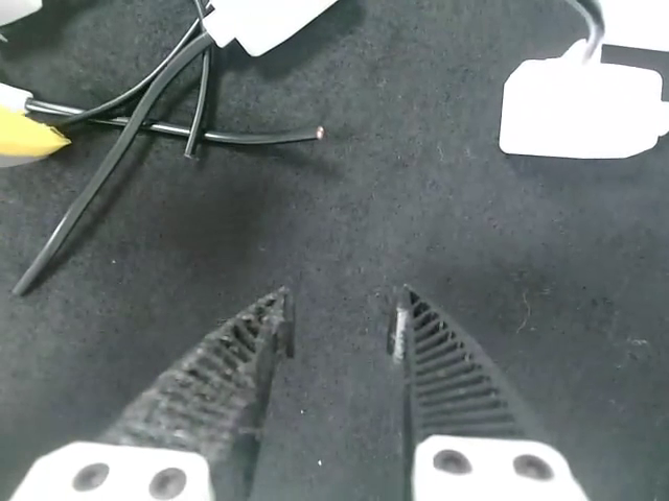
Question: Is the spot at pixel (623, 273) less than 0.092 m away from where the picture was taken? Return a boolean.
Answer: false

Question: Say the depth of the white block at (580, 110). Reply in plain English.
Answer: Measured from the camera, the white block at (580, 110) is 0.166 m away.

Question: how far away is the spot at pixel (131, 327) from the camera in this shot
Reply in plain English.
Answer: The spot at pixel (131, 327) lies at roughly 0.192 m from the camera.

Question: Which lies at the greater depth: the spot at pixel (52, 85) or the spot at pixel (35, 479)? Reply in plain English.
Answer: Checking the spot at pixel (52, 85) against the spot at pixel (35, 479), the farther from the camera turns out to be the spot at pixel (52, 85).

